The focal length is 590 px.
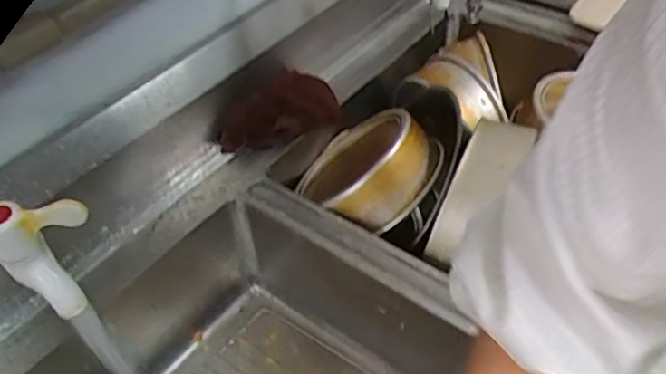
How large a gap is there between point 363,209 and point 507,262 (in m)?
0.37

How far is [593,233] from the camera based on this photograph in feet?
1.01

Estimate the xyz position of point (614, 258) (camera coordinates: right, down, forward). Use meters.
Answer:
(0.144, 0.037, 0.303)

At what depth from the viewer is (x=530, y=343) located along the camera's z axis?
325 millimetres

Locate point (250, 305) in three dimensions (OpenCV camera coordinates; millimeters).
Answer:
(-118, 170, 840)

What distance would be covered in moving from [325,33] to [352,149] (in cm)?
17.6

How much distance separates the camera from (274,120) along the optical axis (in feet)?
2.70

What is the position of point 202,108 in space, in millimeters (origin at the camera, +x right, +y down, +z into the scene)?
(-167, -101, 755)

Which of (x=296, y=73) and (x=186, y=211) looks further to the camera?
(x=296, y=73)

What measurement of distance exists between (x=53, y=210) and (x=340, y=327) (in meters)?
0.56

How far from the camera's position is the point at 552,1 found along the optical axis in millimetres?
1028

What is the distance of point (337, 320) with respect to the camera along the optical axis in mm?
839

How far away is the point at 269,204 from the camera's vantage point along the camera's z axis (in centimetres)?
72.4

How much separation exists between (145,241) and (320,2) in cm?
41.1

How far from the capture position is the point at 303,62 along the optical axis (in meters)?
0.87

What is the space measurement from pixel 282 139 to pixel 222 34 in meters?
0.16

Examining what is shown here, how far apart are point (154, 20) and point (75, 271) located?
0.995ft

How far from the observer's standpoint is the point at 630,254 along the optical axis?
0.30m

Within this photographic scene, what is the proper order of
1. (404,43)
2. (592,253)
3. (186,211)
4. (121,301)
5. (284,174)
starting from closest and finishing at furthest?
(592,253), (121,301), (186,211), (284,174), (404,43)

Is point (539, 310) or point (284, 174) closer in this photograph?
point (539, 310)

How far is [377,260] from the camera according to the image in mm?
656

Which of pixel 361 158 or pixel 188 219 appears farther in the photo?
pixel 361 158

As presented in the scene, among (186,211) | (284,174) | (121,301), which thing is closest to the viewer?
(121,301)
